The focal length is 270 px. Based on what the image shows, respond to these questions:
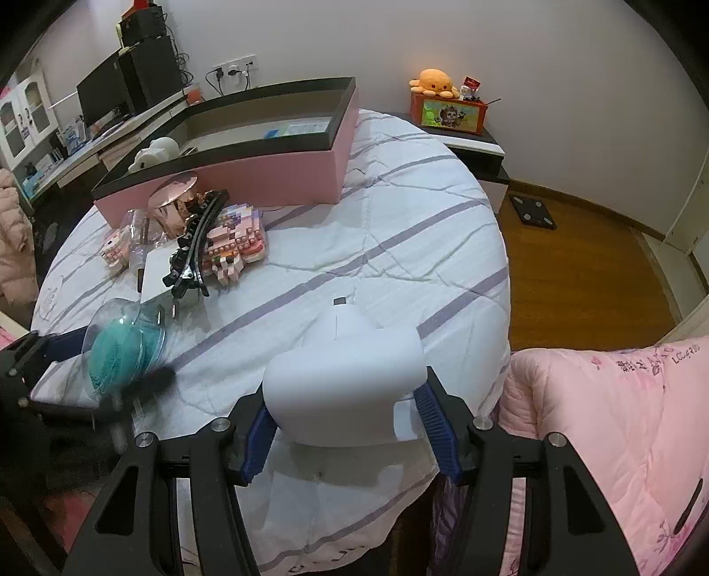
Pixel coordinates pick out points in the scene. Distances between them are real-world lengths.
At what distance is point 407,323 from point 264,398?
82 mm

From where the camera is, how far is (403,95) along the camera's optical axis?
103.4 centimetres

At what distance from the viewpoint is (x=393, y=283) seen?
154 millimetres

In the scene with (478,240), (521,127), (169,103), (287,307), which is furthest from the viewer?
(521,127)

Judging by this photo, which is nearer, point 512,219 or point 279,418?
point 279,418

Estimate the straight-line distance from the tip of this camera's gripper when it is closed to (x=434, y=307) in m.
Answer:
0.06

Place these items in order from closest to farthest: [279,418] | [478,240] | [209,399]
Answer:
1. [279,418]
2. [209,399]
3. [478,240]

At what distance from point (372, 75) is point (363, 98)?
137mm

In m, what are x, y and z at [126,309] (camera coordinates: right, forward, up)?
(-0.148, 0.136, -0.004)

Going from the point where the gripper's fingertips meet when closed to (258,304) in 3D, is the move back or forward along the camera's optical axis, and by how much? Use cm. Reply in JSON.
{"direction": "forward", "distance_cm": 2.2}

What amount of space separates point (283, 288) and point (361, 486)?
11.4 cm

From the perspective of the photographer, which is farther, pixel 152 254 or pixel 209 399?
pixel 152 254

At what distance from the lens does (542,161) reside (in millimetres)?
1166

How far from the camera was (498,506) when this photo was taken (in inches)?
1.67

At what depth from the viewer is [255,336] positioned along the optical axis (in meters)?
0.14

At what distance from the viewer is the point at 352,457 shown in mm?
106

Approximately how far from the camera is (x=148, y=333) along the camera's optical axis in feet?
0.45

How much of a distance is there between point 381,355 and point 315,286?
0.254 feet

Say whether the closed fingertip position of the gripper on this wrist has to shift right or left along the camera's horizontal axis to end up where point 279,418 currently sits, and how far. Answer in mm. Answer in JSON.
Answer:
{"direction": "left", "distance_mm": 26}

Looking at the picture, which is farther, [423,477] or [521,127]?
[521,127]

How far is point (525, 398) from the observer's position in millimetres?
305

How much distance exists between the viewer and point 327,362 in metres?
0.09

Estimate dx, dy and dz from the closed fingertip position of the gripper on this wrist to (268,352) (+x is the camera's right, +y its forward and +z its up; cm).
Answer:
(-4.2, 0.5, 1.2)

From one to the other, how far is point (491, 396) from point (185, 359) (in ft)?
0.57

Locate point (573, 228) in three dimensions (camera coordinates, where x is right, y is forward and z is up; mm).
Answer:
(1366, 1208, 458)

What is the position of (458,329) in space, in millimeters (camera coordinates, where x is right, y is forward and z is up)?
(57, 136, -14)

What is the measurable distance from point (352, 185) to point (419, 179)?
58mm
